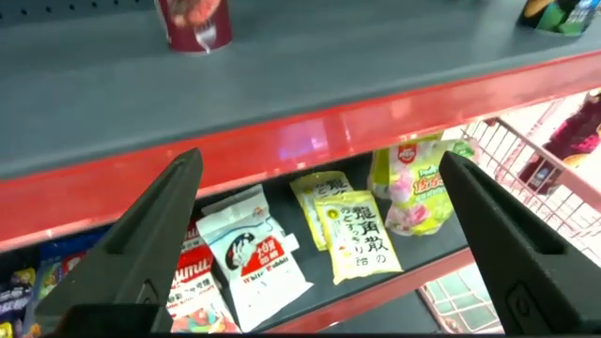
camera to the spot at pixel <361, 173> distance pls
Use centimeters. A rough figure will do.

around 76 centimeters

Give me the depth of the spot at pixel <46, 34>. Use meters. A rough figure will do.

around 0.36 meters

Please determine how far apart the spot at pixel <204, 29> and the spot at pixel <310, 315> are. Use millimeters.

around 472 millimeters

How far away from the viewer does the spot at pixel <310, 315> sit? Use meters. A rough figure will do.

around 0.54 meters

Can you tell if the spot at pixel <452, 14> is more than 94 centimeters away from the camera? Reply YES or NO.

NO

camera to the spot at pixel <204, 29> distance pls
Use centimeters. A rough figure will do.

around 29 centimeters

